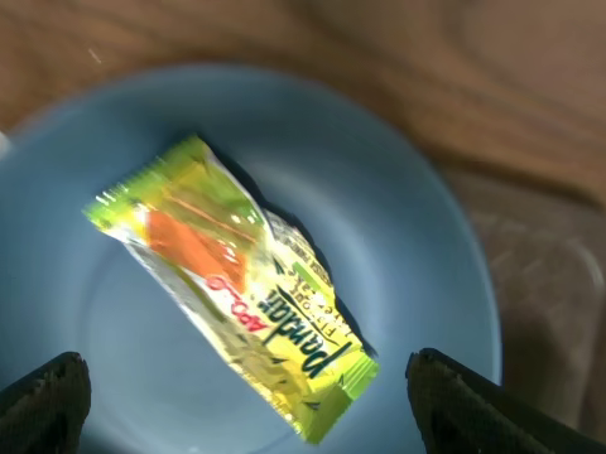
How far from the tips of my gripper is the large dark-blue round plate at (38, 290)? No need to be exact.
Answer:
Around 11 cm, I'd say.
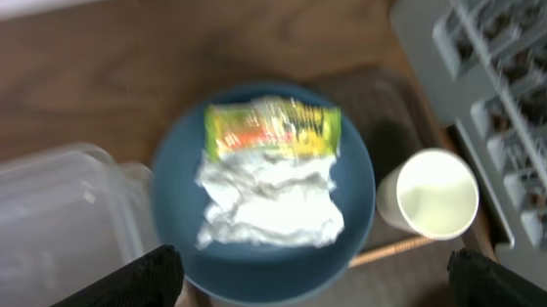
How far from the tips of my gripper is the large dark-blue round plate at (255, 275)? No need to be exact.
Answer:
Around 23 cm, I'd say.
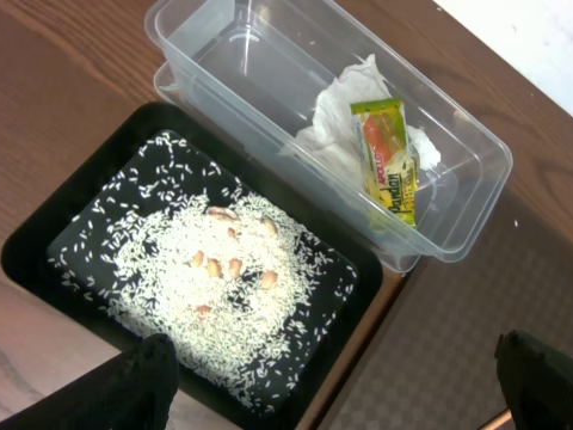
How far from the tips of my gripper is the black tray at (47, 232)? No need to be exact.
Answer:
Around 34 cm, I'd say.
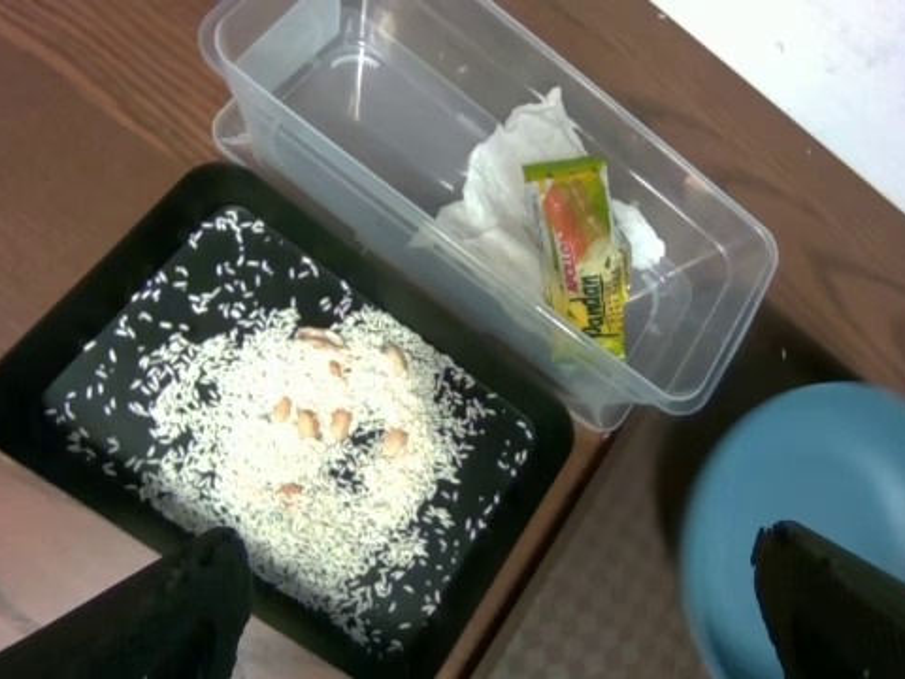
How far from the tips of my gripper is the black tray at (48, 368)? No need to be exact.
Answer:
Around 34 cm, I'd say.
